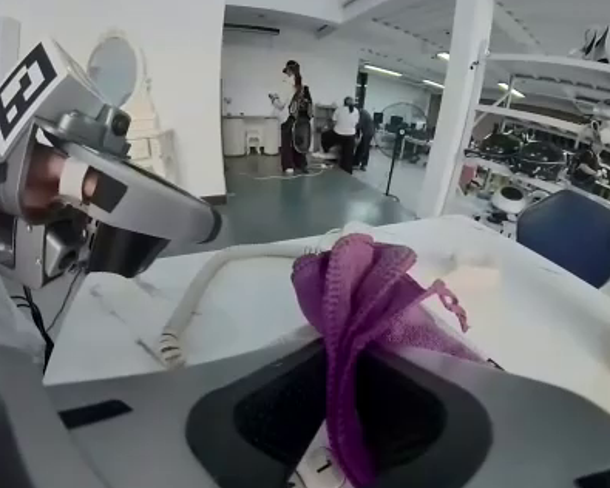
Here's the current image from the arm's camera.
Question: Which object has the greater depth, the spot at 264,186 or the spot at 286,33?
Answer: Between the spot at 286,33 and the spot at 264,186, the one that lies farther from the camera is the spot at 286,33.

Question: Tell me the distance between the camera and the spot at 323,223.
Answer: The estimated depth of the spot at 323,223 from the camera is 7.1 ft.

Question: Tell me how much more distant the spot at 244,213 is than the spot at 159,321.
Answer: Behind the spot at 159,321, at a greater camera distance, sits the spot at 244,213, by 6.6 ft.

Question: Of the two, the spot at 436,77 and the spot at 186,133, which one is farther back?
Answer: Comparing how far the spot at 436,77 and the spot at 186,133 are from the camera, the farther is the spot at 436,77.

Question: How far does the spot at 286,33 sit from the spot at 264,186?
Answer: A string stretched from the spot at 264,186 to the spot at 286,33 would measure 10.8 ft.

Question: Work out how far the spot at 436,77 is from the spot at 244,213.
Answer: Measured point to point, the spot at 436,77 and the spot at 244,213 are 17.0 ft apart.

